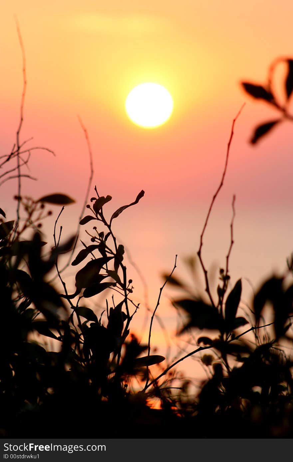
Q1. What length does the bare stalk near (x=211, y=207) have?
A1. around 20.3 cm

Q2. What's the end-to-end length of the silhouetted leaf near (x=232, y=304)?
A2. 6.1 cm.

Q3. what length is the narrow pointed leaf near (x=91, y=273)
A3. Somewhere around 5.4 cm.

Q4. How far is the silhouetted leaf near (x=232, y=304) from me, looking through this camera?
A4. Somewhere near 78.2 cm.

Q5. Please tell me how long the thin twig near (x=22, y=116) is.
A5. Looks like 25.0 cm.

